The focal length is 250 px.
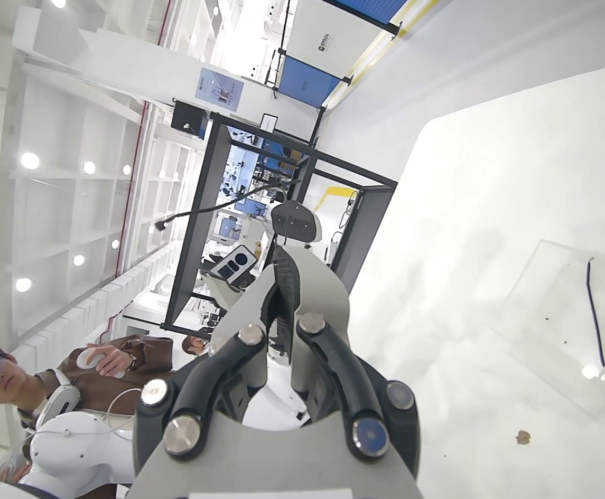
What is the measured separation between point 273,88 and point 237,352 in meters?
3.923

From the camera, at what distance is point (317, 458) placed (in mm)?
56

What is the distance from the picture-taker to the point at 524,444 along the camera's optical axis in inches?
8.51

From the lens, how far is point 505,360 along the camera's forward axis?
25.8 cm

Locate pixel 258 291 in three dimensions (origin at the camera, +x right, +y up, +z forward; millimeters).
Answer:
(-19, -18, 105)

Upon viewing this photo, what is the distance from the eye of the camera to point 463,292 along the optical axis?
1.076 feet

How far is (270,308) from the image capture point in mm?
105

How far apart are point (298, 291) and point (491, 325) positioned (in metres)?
0.287

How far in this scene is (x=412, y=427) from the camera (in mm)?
65

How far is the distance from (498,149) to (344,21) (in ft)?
9.062

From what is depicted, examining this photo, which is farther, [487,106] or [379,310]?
[379,310]

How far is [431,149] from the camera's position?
46.3 cm

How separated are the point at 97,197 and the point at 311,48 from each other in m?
3.729

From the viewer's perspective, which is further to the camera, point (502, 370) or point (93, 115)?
point (93, 115)

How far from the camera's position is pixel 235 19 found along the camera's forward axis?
14.081ft

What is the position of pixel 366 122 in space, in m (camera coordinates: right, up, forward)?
(0.610, 1.213, 2.458)
